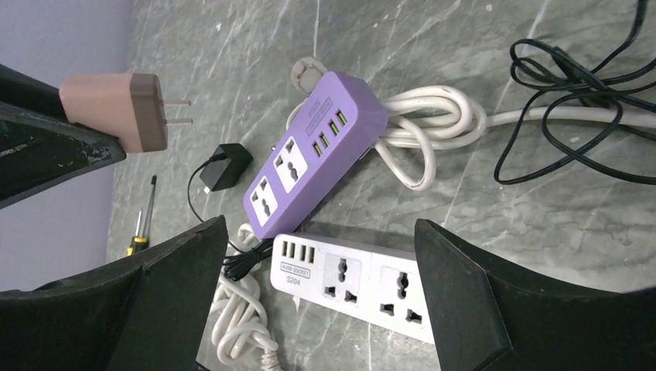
Query: The purple strip near (309,154) or the plug near (117,112), which one's closer?
Result: the plug
Query: How far from the camera would you say the white socket strip near (363,282) is?
Result: 9.4 inches
Query: What is the Euclidean distance between the purple strip near (309,154) and the plug near (117,112)?
Result: 4.8 inches
Query: What's the straight distance from the white socket strip near (363,282) over to the spot at (423,117)?
Result: 5.0 inches
Query: Next, the distance between the spot at (543,64) and the spot at (278,304).
Result: 11.6 inches
Query: which is deeper the spot at (423,117) or the spot at (543,64)
Result: the spot at (423,117)
